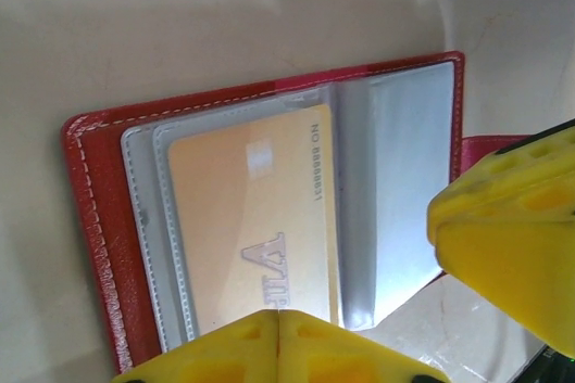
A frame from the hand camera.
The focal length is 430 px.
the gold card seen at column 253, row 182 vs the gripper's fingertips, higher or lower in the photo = higher
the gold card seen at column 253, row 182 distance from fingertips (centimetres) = 4.0
